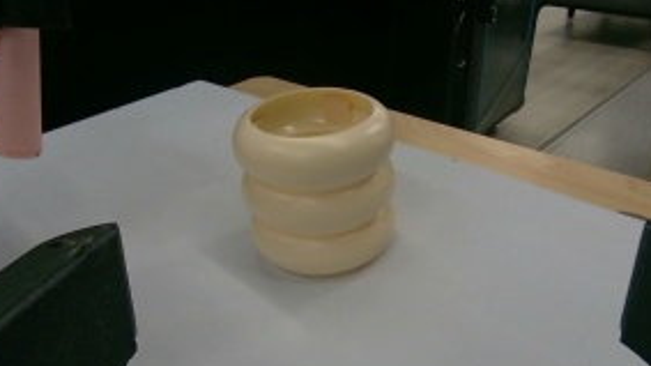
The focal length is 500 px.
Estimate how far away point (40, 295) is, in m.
0.065
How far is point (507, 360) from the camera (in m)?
0.272
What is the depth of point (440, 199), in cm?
40.5
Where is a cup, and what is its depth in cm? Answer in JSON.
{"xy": [316, 180], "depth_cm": 28.7}
